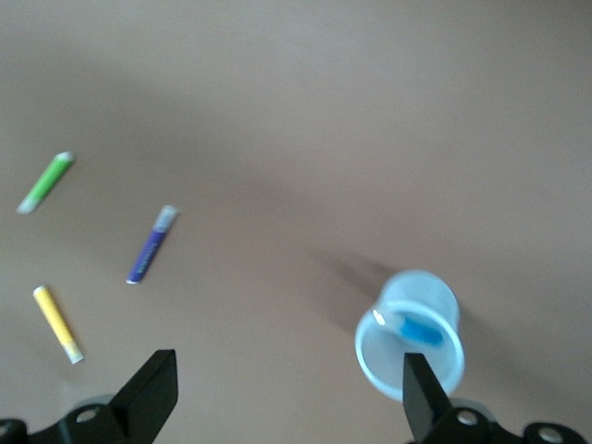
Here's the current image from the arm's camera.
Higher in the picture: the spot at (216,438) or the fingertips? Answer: The fingertips
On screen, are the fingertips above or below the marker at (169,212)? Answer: Below
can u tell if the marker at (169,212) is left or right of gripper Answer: Left
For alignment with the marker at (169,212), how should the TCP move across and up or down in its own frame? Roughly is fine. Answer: Left: 0.18m and up: 0.03m
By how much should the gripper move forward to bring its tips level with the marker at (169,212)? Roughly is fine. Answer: 0.34m
